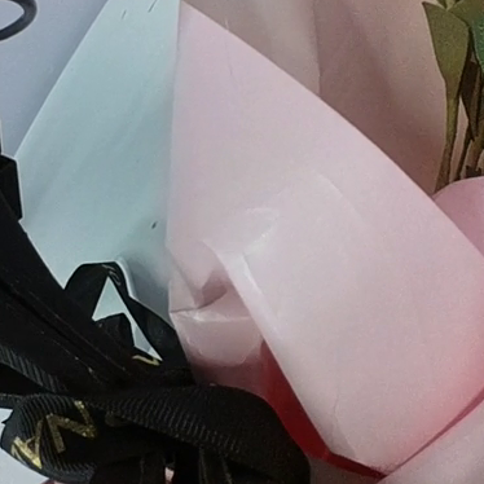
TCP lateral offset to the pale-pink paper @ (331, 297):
Right 23 mm.
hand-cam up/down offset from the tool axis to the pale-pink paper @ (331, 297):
Up 40 mm.
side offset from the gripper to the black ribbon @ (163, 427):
Left 5 mm.
